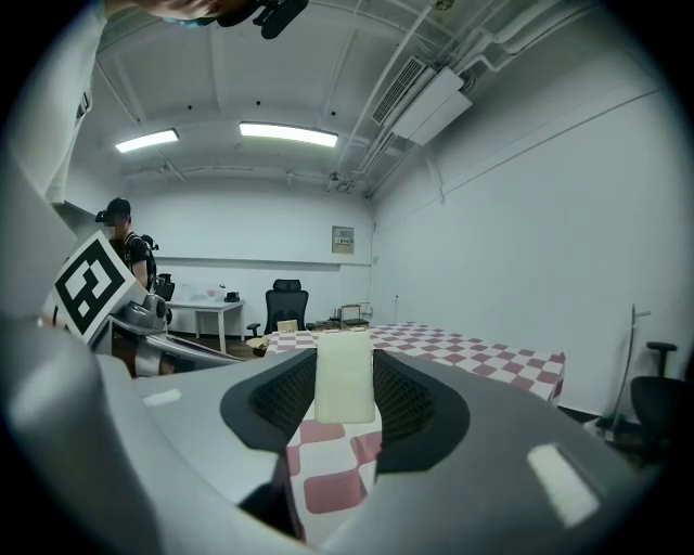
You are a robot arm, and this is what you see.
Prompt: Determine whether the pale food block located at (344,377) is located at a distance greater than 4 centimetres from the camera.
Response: Yes

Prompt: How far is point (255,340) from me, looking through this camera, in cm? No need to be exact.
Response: 135 centimetres

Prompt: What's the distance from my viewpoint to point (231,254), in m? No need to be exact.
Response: 2.58 metres

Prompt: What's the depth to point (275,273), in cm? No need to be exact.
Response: 290 centimetres

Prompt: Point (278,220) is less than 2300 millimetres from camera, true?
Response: No

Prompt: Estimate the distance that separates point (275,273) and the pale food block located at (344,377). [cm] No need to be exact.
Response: 310 centimetres

